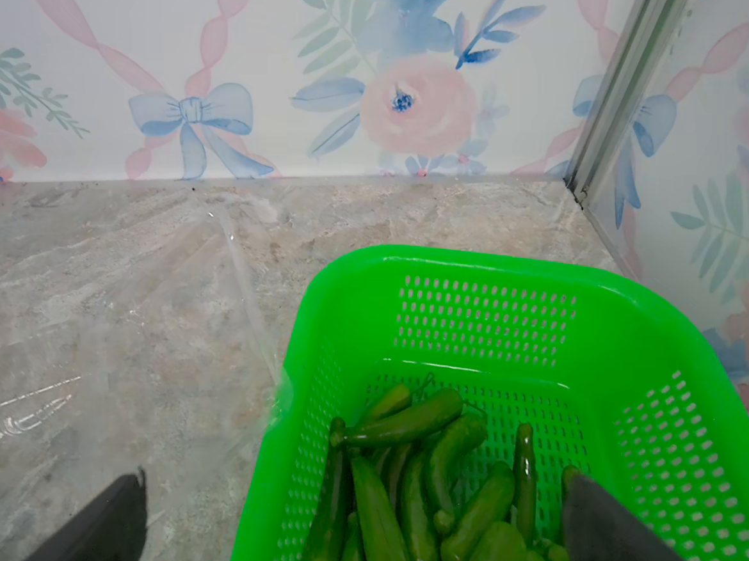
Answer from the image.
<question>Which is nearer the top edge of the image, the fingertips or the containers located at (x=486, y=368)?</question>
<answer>the containers located at (x=486, y=368)</answer>
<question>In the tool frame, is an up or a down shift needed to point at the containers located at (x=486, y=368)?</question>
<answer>down</answer>
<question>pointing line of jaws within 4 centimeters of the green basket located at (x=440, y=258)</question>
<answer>no</answer>
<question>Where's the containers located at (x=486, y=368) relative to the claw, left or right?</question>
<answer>right</answer>
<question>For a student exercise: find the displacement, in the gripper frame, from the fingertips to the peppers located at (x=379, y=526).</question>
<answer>0.6 centimeters to the right, then 14.0 centimeters down, then 8.4 centimeters forward</answer>
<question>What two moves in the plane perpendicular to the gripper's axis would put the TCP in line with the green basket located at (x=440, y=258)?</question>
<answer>5.5 centimeters to the right, then 6.4 centimeters down</answer>
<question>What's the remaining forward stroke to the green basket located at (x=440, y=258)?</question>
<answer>~23.3 centimeters</answer>
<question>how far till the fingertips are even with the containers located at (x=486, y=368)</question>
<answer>~22.7 centimeters</answer>
